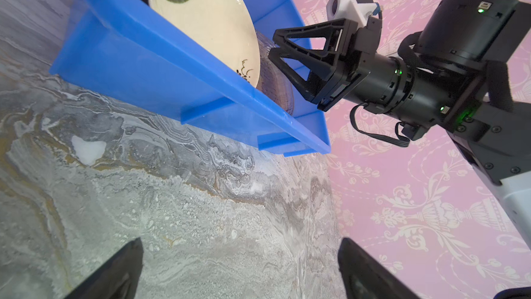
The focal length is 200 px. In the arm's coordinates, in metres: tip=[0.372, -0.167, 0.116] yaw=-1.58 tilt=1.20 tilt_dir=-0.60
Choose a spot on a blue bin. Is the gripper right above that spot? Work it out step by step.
Blue bin: pixel (127, 55)
Where the gripper would land: (126, 243)
Error right in the image ≈ -0.055 m
Error up in the image ≈ 0.089 m
Image right, in the arm's axes = (cos(yaw), sin(yaw)) = (cos(-1.58), sin(-1.58)) = (-0.009, -1.000)
Image up, in the arm's axes = (-sin(yaw), cos(yaw)) = (1.000, -0.009)
Move = error right × image right + error up × image up = -0.055 × (-0.009, -1.000) + 0.089 × (1.000, -0.009) = (0.089, 0.054) m
Goal = tip + move = (0.372, -0.167) + (0.089, 0.054) = (0.461, -0.113) m
Length of the move = √(0.089² + 0.054²) = 0.104 m
Lined up (within 0.02 m)? 0.104 ≥ 0.02, so no
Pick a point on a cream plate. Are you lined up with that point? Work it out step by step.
Cream plate: pixel (201, 3)
Where the gripper would land: (126, 243)
Error right in the image ≈ 0.007 m
Error up in the image ≈ 0.216 m
Image right, in the arm's axes = (cos(yaw), sin(yaw)) = (cos(-1.58), sin(-1.58)) = (-0.009, -1.000)
Image up, in the arm's axes = (-sin(yaw), cos(yaw)) = (1.000, -0.009)
Move = error right × image right + error up × image up = 0.007 × (-0.009, -1.000) + 0.216 × (1.000, -0.009) = (0.216, -0.009) m
Goal = tip + move = (0.372, -0.167) + (0.216, -0.009) = (0.588, -0.176) m
Length of the move = √(0.216² + (-0.009)²) = 0.216 m
Lined up (within 0.02 m)? 0.216 ≥ 0.02, so no
